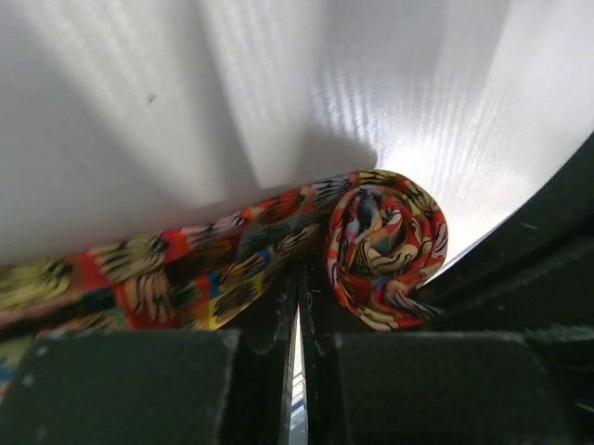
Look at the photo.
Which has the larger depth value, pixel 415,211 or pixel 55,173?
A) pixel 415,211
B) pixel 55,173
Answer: A)
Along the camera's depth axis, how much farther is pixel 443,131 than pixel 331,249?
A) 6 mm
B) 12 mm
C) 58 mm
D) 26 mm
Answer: D)
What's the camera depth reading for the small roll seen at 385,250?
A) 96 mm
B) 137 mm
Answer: B)
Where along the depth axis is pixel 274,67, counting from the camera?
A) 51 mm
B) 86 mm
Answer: B)
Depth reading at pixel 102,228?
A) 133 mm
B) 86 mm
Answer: B)
